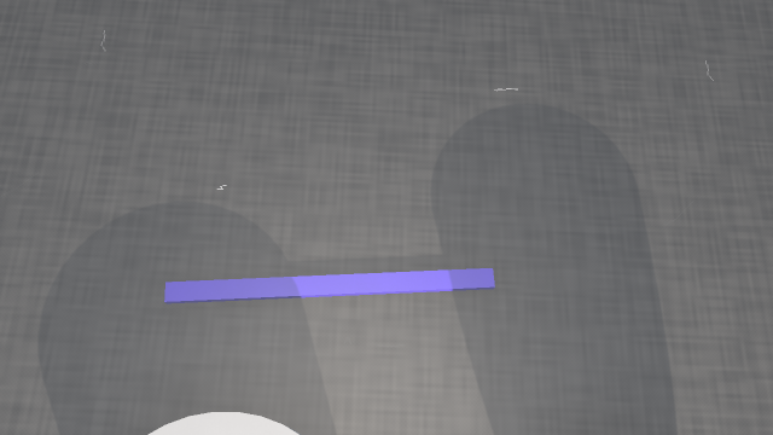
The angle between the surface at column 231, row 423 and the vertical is 90 degrees.
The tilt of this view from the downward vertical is 20 degrees.
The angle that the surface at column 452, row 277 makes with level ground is 0 degrees.
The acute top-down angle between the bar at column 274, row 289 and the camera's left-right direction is 3 degrees.
